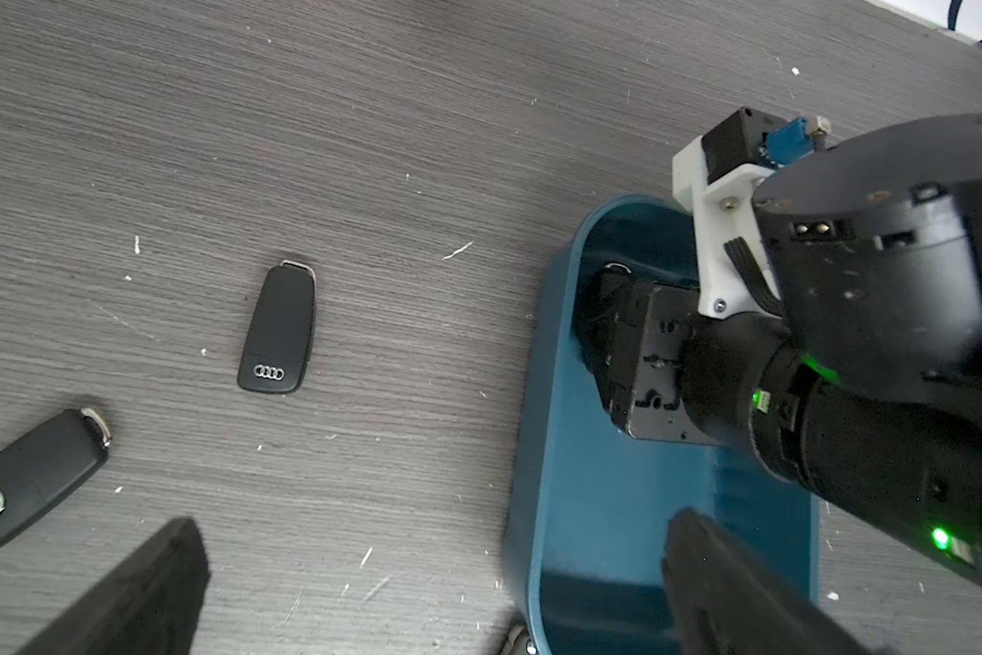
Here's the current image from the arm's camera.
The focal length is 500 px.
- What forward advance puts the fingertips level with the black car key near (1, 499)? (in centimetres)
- 10 cm
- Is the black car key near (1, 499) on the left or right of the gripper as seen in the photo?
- Left
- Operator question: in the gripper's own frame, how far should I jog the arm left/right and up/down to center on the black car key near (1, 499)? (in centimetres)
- Left by 19 cm; down by 10 cm
